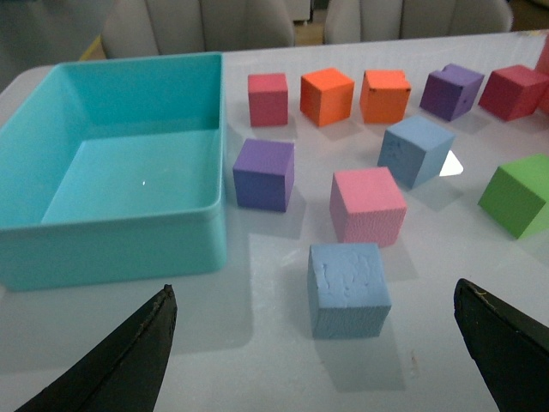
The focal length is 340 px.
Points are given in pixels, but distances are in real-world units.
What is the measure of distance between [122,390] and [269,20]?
920 mm

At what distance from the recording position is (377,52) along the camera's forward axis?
743mm

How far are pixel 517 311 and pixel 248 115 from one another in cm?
53.4

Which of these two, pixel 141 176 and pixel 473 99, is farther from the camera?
pixel 473 99

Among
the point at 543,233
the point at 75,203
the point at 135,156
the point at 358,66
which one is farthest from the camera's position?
the point at 358,66

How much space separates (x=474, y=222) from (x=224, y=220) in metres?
0.285

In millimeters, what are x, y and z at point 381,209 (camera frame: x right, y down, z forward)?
(101, -2, 323)

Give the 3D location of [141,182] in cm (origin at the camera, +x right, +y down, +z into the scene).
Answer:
(-17.7, -3.8, 45.7)

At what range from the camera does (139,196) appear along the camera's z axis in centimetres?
43.7

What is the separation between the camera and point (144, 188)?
1.473 feet

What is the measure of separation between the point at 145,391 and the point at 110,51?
94.7cm

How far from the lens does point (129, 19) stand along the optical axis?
0.840 metres

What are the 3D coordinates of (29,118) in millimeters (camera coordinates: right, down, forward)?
(-295, -111, 408)

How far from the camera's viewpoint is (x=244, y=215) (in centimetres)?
41.2

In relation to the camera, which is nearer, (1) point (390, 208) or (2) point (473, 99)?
(1) point (390, 208)

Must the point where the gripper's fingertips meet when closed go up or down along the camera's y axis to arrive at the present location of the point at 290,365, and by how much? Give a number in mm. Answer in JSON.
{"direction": "down", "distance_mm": 108}

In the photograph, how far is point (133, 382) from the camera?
0.075 m

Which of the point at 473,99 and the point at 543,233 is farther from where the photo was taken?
the point at 473,99

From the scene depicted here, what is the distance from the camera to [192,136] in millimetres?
528

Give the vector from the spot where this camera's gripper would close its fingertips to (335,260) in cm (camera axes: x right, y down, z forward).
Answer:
(4.3, 2.0, 18.4)

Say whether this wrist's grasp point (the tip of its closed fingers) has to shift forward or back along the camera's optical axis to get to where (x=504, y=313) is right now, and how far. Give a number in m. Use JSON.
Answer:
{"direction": "back", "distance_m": 0.020}

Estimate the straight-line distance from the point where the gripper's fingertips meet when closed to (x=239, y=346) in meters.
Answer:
0.226

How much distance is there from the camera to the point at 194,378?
283 millimetres

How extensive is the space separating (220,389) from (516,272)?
1.013ft

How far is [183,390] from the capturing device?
0.908 ft

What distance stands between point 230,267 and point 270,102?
0.271 meters

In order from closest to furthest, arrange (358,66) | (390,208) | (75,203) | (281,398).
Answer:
(281,398)
(390,208)
(75,203)
(358,66)
